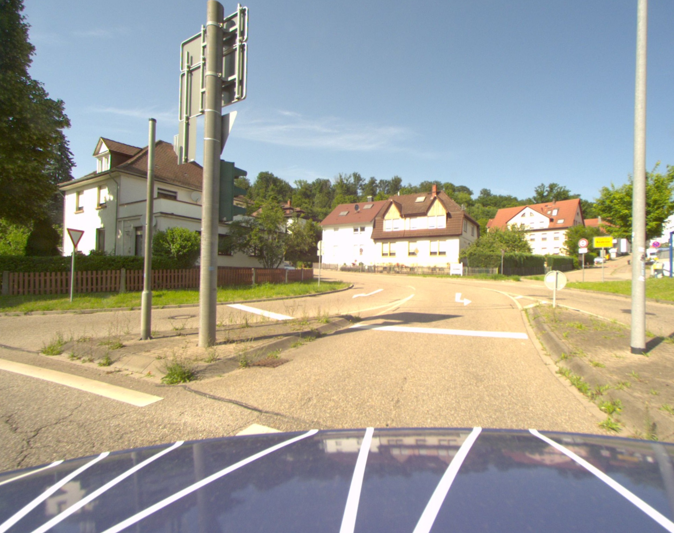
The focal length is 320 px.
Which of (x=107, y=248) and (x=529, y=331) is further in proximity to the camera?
(x=107, y=248)

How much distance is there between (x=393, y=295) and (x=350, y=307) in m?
4.67

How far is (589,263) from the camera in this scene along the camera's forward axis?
54.4 m

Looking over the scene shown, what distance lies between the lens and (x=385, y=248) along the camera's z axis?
42801mm

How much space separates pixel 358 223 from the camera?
43.6 m

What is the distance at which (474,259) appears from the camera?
32.9m

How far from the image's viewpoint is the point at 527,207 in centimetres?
6300

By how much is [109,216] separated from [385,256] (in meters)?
29.4

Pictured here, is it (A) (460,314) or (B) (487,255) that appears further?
(B) (487,255)

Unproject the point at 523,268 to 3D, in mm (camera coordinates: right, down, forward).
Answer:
(22736, 280, 36127)

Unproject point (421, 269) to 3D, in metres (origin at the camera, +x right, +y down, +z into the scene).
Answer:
(10.23, 0.37, 36.44)

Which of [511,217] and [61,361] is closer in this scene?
[61,361]

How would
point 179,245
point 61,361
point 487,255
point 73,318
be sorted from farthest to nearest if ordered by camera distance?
point 487,255, point 179,245, point 73,318, point 61,361

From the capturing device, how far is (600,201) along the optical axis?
60.6 feet

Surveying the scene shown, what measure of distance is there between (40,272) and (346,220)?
34767mm

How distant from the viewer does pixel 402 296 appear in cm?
1655

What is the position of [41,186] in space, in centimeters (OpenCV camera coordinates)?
(-1368, -371, 1657)

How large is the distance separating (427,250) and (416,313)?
28.7 metres

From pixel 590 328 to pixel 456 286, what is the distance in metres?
14.4

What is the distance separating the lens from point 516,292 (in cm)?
1728

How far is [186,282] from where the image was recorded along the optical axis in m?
16.6

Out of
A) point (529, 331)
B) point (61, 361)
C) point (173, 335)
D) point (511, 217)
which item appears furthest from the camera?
point (511, 217)

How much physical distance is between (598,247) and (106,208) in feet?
106
